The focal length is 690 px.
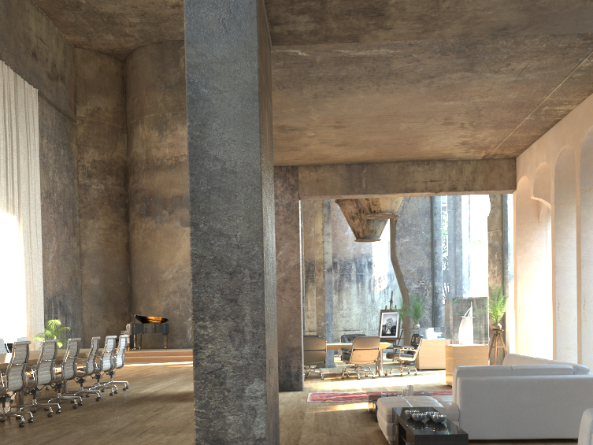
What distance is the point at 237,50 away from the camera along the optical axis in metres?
4.37

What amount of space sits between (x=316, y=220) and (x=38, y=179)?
9.54 metres

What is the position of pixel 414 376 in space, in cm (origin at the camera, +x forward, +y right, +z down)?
(1412, 246, 318)

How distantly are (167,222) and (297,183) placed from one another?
14.5 meters

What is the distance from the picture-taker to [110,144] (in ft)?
89.6

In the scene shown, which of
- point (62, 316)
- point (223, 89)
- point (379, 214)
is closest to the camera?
point (223, 89)

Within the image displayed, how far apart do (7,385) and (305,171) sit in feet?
20.2

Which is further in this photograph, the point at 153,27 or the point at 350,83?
the point at 153,27

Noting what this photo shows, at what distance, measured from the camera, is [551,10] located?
5076 mm

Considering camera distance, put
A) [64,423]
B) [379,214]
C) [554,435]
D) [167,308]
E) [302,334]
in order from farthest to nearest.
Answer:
[167,308]
[379,214]
[302,334]
[64,423]
[554,435]

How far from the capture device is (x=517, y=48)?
24.0 feet

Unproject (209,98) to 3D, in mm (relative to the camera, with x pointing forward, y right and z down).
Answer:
(4343, -522, -729)

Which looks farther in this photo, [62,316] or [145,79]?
[145,79]

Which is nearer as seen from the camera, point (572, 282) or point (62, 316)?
point (572, 282)

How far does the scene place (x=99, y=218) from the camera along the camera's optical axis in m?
26.5

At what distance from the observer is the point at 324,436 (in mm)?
6804

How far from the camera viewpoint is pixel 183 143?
26.1 meters

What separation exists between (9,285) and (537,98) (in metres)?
15.6

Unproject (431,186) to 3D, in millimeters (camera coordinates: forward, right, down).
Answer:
(11992, 2269, -589)

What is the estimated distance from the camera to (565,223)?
9950 mm

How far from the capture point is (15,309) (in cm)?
1958

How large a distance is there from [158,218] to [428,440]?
874 inches

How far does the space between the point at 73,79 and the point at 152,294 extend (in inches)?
331
